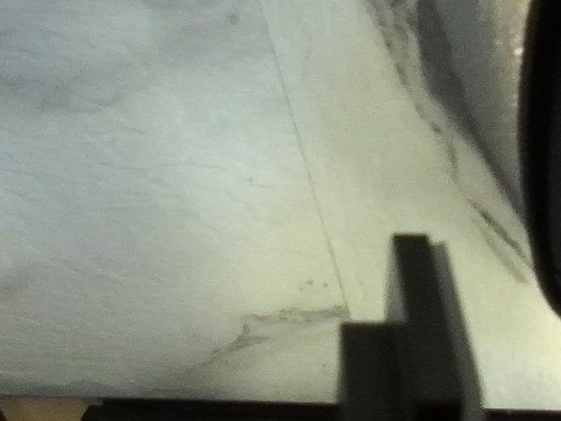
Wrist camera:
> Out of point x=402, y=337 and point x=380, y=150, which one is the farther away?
Point x=380, y=150.
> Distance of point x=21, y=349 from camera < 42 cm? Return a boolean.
True
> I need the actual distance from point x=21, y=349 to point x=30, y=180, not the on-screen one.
~7.4 cm.
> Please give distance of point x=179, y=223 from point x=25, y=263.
~5.8 cm.
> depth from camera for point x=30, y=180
~28.3 cm.
